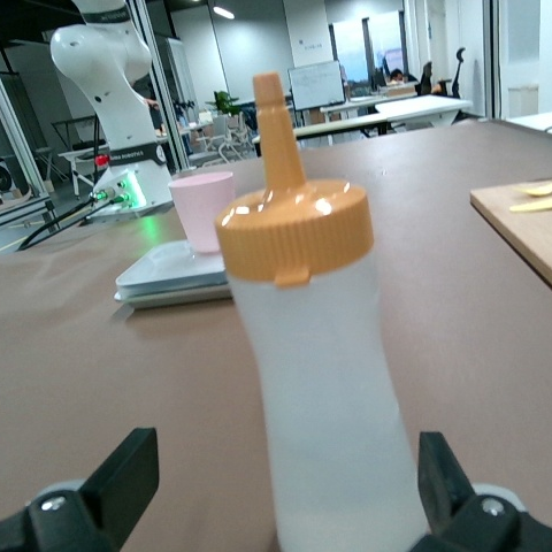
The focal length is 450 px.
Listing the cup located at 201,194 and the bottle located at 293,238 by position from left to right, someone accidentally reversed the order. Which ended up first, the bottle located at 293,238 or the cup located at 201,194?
the bottle
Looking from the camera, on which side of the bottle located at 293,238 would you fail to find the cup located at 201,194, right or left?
right
